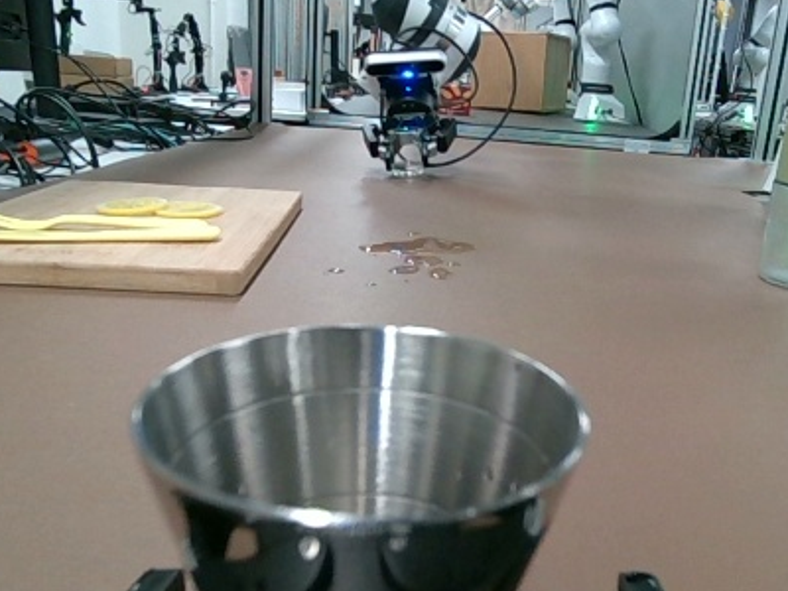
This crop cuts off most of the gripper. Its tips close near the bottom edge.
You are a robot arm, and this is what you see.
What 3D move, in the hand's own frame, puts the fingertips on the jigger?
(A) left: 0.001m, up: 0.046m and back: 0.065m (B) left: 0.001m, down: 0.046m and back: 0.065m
A
